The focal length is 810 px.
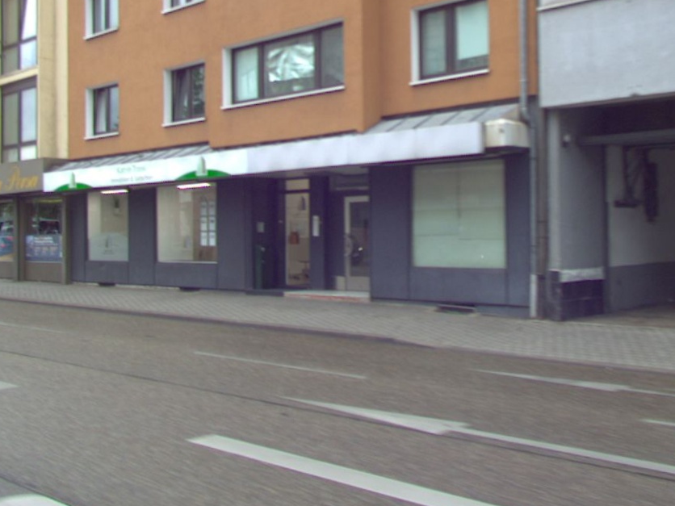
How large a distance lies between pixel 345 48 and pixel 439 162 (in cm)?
285

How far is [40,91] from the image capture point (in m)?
23.4

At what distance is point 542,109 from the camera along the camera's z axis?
13.1 m

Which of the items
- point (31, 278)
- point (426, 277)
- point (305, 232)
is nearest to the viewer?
point (426, 277)

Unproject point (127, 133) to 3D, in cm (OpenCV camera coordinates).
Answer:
(-548, -305, 2097)

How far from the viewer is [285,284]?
18.7 m

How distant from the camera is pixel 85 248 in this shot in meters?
22.7

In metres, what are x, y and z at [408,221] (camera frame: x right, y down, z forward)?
(1.34, -0.58, 15.15)

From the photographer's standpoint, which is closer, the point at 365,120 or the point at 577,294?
the point at 577,294

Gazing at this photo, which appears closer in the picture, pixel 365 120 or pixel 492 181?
pixel 492 181

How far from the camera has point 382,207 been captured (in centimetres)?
1548

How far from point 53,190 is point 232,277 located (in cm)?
654

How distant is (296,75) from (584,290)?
7168mm

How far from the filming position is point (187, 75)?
19614mm

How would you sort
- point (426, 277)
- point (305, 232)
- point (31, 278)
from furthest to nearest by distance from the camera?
point (31, 278) > point (305, 232) > point (426, 277)

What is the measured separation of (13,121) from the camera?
2673cm

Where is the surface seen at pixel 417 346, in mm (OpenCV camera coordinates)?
(1181, 1341, 12009)

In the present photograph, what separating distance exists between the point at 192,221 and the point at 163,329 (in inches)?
303

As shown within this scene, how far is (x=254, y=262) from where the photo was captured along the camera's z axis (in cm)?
1815

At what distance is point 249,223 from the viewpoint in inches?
713

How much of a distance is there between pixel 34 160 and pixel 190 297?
742 cm

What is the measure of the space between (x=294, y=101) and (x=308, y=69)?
2.31 feet

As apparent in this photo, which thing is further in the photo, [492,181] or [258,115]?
[258,115]
